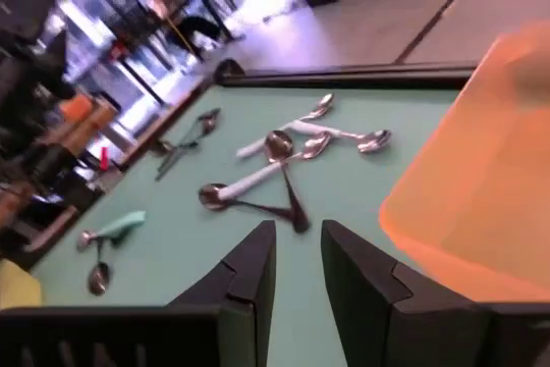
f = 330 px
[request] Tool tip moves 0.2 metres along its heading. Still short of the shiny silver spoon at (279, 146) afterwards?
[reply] yes
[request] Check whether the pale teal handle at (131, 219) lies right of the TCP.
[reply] no
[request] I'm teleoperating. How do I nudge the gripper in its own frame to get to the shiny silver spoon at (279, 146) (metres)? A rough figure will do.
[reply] The gripper should go 0.01 metres left, 0.04 metres down and 0.29 metres forward.
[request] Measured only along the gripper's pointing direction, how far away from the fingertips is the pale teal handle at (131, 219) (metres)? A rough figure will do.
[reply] 0.35 metres more.
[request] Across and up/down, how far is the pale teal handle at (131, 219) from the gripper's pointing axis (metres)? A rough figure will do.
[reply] Aligning the claw with the pale teal handle at (131, 219) in the gripper frame takes 0.23 metres left and 0.17 metres down.
